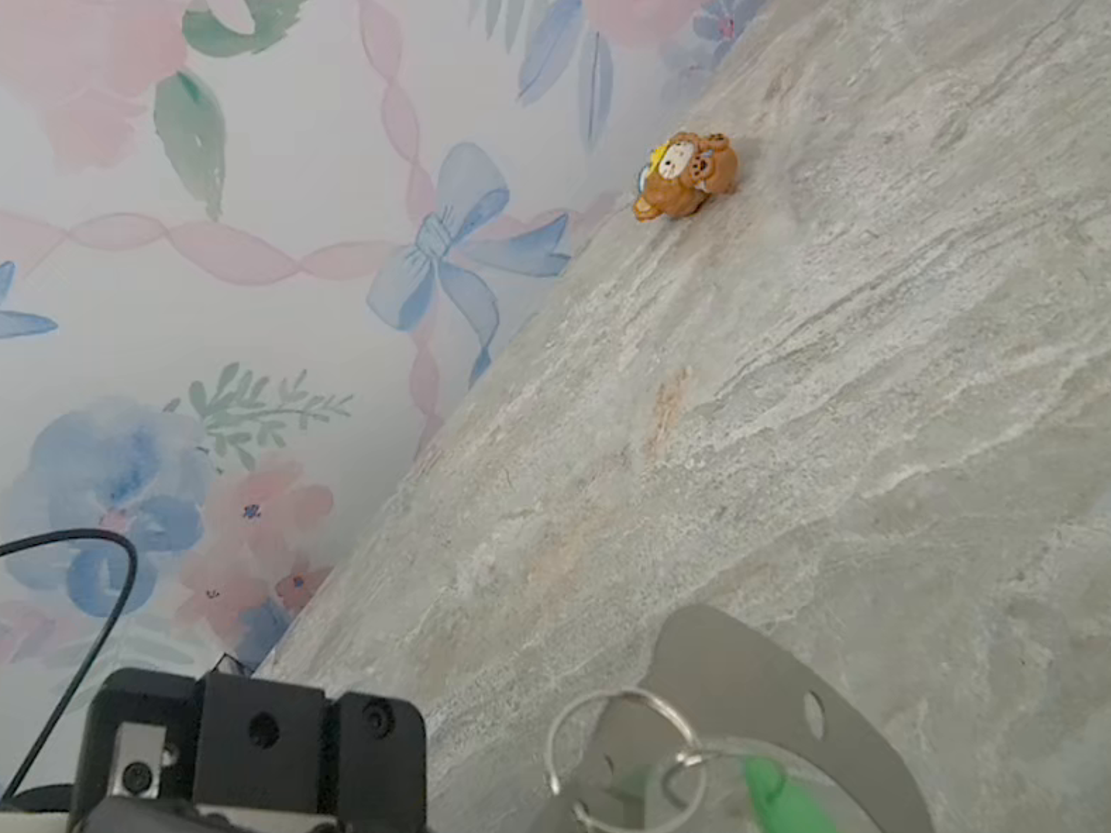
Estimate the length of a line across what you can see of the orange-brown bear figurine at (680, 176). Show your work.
Actual span ≈ 6.9 cm
Opposite edges: (634, 202), (732, 149)
Span in pixels = √((732 − 634)² + (202 − 149)²) = 111 px
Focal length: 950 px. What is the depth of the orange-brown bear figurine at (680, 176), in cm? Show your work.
Distance = focal length × actual span / span in pixels = 950 × 6.9 / 111 = 59.1 cm
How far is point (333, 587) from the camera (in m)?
0.692
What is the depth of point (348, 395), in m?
0.739
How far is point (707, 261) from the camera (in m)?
0.594
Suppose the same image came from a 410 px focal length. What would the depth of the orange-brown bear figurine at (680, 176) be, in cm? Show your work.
Distance = focal length × actual span / span in pixels = 410 × 6.9 / 111 = 25.5 cm
